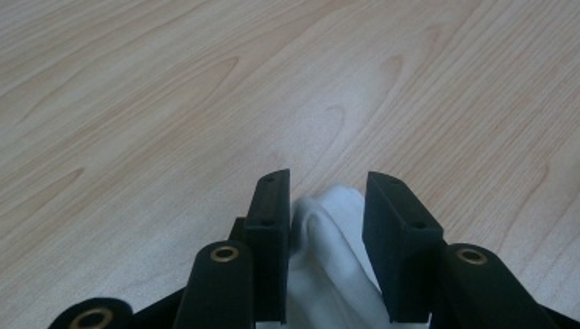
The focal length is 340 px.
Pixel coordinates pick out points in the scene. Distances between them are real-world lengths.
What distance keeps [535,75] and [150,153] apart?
0.690ft

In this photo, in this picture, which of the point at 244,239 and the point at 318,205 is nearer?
the point at 244,239

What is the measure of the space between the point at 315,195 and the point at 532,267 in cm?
9.7

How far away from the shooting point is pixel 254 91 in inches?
7.16

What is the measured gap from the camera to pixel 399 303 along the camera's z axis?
75 mm

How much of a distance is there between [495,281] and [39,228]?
17.3cm

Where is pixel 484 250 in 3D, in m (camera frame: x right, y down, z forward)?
(0.040, 0.018, 0.069)

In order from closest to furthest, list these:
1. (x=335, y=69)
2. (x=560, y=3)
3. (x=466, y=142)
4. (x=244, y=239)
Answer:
(x=244, y=239), (x=466, y=142), (x=335, y=69), (x=560, y=3)

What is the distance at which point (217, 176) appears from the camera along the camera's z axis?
0.524 feet

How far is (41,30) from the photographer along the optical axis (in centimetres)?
20.3

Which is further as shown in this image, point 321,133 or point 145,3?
point 145,3

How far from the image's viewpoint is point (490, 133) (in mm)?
170

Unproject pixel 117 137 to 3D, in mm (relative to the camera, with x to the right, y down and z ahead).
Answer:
(-86, -13, 170)

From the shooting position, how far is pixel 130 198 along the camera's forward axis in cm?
15.5

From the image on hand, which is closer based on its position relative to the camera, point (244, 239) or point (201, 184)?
point (244, 239)

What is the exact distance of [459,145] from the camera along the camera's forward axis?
6.57 inches

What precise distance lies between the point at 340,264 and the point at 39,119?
16.7cm

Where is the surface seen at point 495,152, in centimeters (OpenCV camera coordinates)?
(10.1, -0.6, 16.5)

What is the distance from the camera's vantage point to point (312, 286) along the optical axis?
0.121 metres

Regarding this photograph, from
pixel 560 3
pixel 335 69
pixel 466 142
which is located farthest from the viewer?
pixel 560 3

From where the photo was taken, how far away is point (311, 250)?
0.131m

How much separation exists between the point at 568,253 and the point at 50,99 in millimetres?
261

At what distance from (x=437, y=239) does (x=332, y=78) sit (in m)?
0.131
